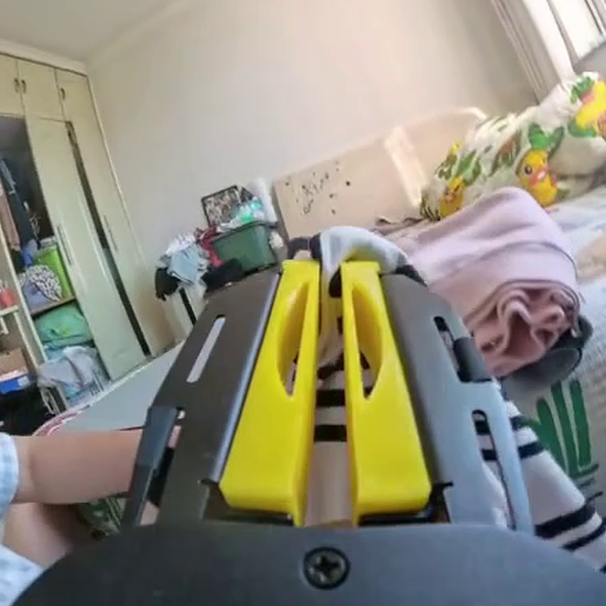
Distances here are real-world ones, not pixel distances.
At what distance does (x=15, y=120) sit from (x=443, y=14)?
3.43 m

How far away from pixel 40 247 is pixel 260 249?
172.4 cm

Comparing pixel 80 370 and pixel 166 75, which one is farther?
pixel 166 75

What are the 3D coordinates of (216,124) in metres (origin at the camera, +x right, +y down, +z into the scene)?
(-0.744, -1.470, 3.001)

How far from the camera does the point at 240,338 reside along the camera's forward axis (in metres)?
0.09

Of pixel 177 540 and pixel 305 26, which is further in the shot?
pixel 305 26

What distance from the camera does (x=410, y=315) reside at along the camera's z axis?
9.2cm

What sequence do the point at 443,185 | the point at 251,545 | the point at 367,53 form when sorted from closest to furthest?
the point at 251,545 → the point at 443,185 → the point at 367,53

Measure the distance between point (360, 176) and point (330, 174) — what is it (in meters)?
0.23

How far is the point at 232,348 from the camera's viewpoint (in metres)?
0.09

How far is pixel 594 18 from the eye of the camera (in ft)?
4.51

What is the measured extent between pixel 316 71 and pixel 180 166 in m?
1.41

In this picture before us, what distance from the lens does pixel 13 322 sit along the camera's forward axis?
229.2 cm

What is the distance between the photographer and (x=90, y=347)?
9.232 ft

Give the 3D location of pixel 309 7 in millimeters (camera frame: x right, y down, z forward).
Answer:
(25, -2316, 2531)

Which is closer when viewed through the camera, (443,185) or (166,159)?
(443,185)

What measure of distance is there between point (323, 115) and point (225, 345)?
9.945 ft

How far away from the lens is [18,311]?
7.546 feet

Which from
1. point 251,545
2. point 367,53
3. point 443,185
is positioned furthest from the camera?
point 367,53

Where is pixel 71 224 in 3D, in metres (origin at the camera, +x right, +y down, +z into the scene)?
(-1.890, -0.601, 2.816)

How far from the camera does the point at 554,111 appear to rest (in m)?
1.10

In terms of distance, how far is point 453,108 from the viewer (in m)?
2.47

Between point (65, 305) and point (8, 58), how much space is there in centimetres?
214.1
